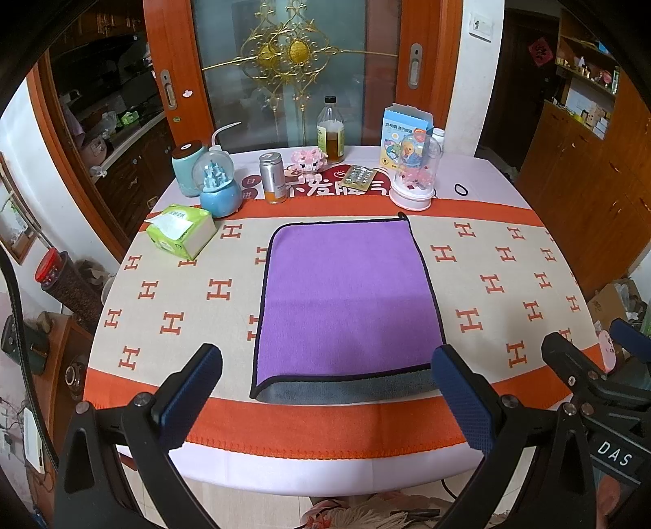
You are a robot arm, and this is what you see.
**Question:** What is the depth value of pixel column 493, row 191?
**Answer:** 61.0 cm

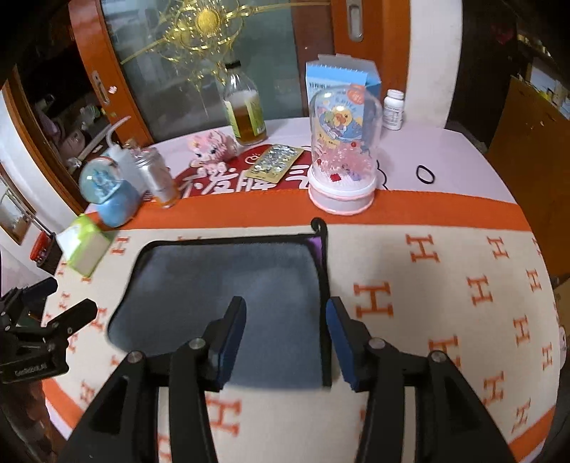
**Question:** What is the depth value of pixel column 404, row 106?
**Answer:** 43.9 cm

